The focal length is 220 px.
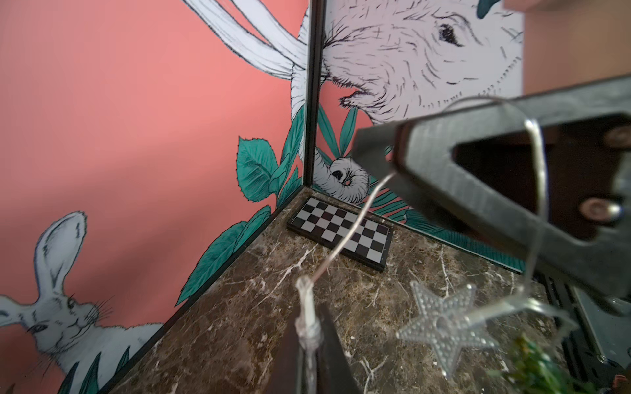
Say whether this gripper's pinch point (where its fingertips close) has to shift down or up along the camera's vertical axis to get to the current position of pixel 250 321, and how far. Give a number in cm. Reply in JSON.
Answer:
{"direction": "down", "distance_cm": 20.3}

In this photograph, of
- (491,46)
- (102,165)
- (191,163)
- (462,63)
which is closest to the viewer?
(102,165)

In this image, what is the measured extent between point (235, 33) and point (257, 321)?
536 mm

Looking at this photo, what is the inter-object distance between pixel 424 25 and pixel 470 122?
566mm

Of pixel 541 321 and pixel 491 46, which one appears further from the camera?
pixel 541 321

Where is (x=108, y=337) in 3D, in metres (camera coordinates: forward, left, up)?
(0.370, 0.338, -0.231)

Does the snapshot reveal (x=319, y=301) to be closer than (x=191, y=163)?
No

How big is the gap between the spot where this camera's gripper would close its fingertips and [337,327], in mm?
426

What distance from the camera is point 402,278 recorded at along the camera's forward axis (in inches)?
21.74

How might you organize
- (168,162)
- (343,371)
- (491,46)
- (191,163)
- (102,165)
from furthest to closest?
(491,46) → (191,163) → (168,162) → (102,165) → (343,371)

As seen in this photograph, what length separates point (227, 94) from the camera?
442 mm

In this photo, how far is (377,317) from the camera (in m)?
0.479

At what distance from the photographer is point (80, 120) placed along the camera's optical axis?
10.43 inches

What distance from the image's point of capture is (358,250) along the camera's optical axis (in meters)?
0.578

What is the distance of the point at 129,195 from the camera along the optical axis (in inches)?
13.33

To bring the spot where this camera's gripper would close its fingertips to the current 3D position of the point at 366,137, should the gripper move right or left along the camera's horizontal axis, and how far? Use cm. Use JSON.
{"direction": "right", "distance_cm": 2.8}

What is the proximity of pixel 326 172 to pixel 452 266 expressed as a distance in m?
0.473

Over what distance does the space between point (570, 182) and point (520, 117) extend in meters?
0.030

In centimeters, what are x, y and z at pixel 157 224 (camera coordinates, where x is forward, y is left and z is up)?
(39.2, 27.0, -5.5)

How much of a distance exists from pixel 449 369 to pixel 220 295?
1.565ft

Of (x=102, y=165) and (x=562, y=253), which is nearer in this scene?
(x=562, y=253)

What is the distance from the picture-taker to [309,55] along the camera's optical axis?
627mm

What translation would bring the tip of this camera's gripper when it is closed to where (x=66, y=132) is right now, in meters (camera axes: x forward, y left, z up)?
(0.163, 0.285, 0.115)

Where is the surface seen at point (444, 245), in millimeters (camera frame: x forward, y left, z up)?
(642, -392, -147)

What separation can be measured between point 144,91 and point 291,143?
42.5cm

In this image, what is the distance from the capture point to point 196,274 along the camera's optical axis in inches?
20.16

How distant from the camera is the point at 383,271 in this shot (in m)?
0.567
